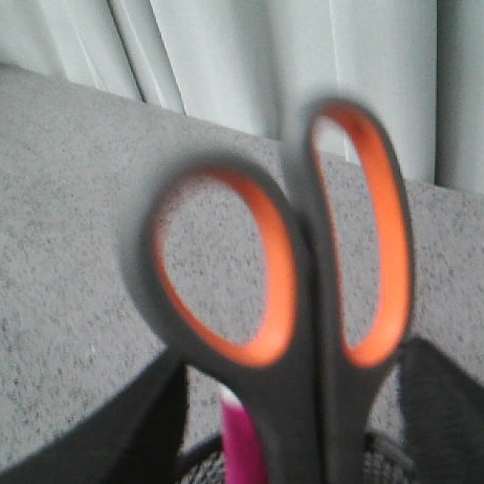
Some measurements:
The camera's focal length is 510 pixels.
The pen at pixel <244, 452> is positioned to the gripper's left.
